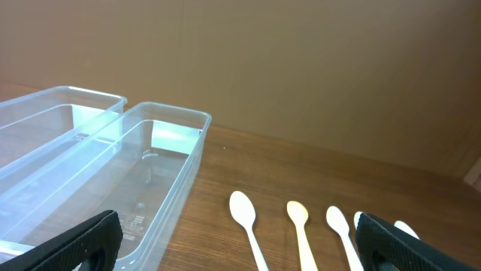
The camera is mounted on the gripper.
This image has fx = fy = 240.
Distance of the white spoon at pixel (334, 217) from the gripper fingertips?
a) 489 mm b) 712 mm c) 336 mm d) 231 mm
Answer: c
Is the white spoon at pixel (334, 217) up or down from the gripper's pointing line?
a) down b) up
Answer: a
